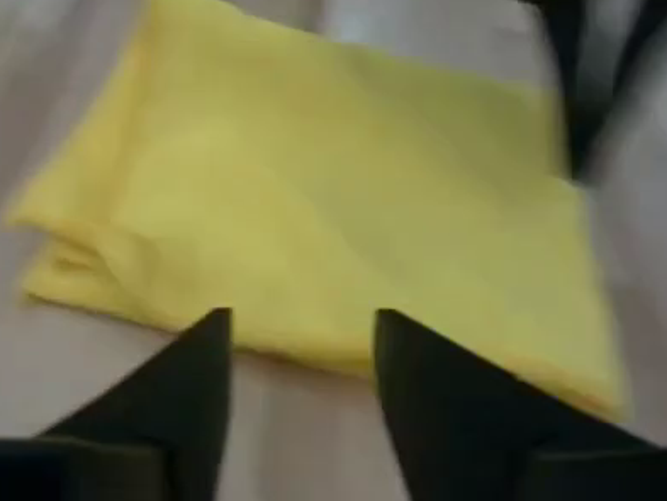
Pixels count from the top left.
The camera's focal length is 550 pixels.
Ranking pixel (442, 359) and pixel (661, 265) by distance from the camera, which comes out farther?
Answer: pixel (661, 265)
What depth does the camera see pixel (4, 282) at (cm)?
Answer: 17.6
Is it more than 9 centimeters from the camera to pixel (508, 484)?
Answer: no
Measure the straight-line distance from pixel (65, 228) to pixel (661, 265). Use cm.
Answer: 23.1
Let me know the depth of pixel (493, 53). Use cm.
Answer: 32.6
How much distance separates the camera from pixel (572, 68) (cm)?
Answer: 19.0
